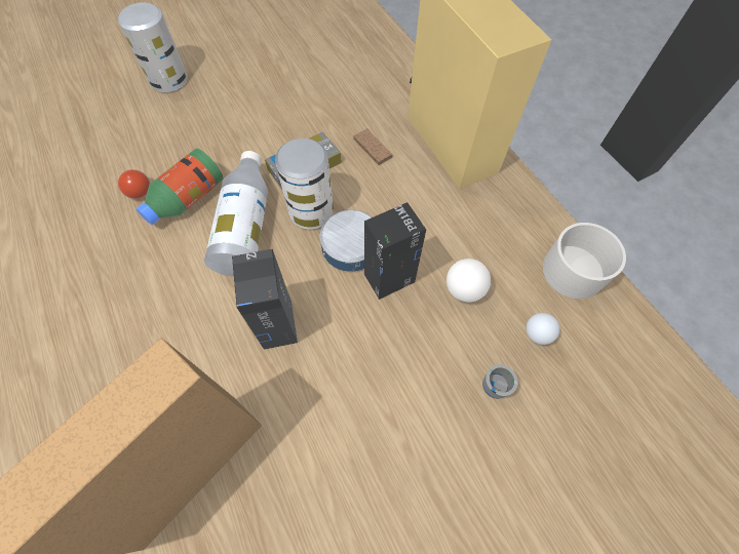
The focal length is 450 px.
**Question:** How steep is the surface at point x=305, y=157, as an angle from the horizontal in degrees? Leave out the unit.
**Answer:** 0

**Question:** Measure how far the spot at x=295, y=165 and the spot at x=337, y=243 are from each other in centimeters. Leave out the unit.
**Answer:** 11.6

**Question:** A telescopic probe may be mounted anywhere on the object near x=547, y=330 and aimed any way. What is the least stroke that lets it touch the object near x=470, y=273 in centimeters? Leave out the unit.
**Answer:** 6.2

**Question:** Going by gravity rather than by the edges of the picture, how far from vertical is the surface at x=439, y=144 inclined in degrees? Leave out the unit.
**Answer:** 0

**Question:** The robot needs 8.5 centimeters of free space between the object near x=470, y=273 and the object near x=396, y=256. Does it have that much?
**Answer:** nope

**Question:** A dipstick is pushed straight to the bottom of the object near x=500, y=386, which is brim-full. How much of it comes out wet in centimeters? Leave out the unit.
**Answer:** 2.3

